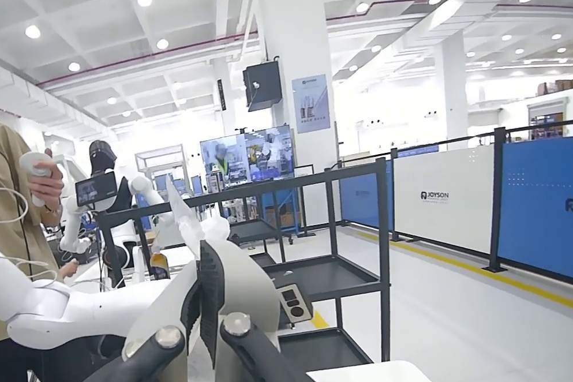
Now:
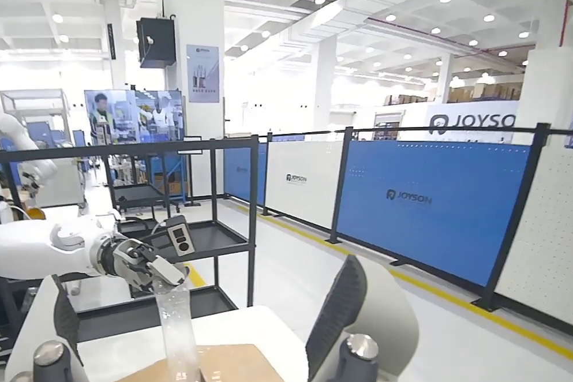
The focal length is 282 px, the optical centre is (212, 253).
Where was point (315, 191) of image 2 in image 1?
[462, 209]
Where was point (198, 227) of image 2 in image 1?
[314, 263]
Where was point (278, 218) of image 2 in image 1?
[414, 243]
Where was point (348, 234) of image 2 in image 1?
[516, 260]
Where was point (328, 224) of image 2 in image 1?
[485, 248]
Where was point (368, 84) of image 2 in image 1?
[512, 75]
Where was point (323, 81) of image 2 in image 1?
[453, 82]
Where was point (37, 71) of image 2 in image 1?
[164, 131]
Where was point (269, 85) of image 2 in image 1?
[385, 100]
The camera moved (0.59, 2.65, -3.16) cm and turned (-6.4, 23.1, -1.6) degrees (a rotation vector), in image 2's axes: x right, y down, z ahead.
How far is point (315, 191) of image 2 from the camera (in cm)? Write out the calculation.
Same point in image 1: (462, 209)
Lens distortion: too large to triangulate
Depth by eye ≈ 316.8 cm
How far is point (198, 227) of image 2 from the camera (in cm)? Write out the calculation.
Same point in image 1: (314, 263)
Lens distortion: small
Corrected for the turn = (314, 263) rotated by (6.4, -23.1, 1.6) degrees = (196, 233)
Parallax in y = 233 - 227 = 6 px, too small to triangulate
Depth by eye ≈ 116.4 cm
